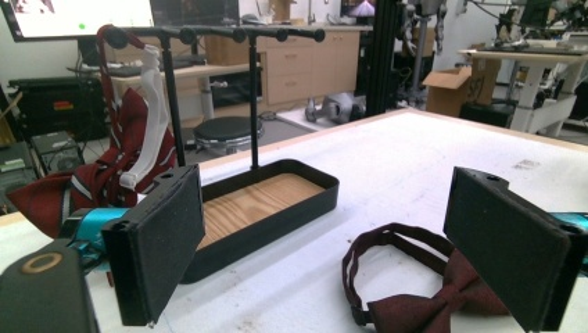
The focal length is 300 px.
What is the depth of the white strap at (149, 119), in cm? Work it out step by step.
Actual size ≈ 9.1 cm
Opposite edges: (138, 182), (158, 68)
Size in pixels = √((158 - 138)² + (182 - 68)²) = 116 px
Distance from the camera = focal length · actual size / size in pixels = 300 · 9.1 / 116 = 23.5 cm
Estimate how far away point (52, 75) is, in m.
2.414
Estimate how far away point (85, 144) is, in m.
2.322
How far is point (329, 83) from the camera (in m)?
3.396
